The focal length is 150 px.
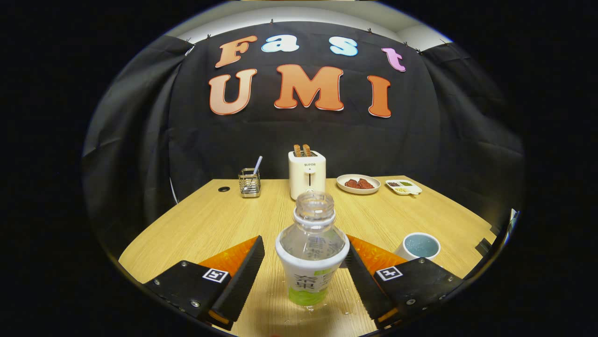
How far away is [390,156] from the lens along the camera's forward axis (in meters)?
0.80

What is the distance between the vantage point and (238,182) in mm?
642

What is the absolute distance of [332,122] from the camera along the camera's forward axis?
0.70 m

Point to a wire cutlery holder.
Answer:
(249, 182)

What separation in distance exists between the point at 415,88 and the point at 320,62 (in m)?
0.69

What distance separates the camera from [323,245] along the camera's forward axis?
102 mm

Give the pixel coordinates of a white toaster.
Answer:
(306, 173)

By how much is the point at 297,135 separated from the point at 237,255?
0.68m

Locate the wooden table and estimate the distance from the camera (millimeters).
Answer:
[196,225], 319 millimeters

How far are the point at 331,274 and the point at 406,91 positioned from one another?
1114mm

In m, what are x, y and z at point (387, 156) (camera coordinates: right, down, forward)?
(0.494, -0.125, 0.796)

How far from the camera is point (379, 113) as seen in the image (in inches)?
28.01

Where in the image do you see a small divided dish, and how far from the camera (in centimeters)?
(403, 186), 57.2 centimeters

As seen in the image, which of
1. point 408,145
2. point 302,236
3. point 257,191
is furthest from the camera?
point 408,145

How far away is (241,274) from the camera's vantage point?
77 mm

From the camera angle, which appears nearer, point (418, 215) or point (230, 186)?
point (418, 215)

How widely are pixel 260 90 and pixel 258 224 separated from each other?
674mm

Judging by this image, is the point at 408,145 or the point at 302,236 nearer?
the point at 302,236

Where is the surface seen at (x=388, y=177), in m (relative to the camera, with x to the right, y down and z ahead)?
(0.481, 0.016, 0.765)

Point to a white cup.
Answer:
(418,246)

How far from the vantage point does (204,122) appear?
2.121 feet

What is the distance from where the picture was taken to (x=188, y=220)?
1.090ft
